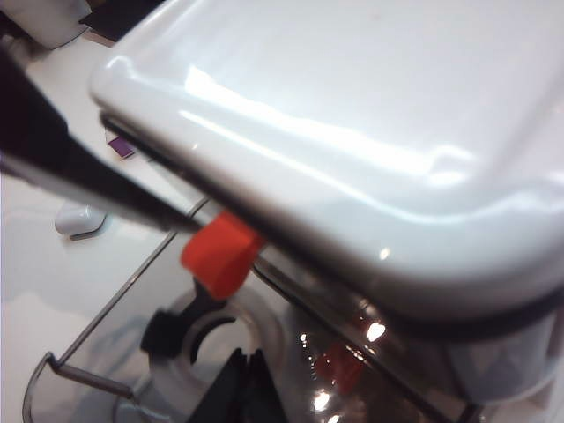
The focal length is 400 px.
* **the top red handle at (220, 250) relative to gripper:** Left 1 cm, up 2 cm and forward 2 cm
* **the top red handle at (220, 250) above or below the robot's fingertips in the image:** Above
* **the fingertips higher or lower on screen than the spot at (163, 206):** Lower
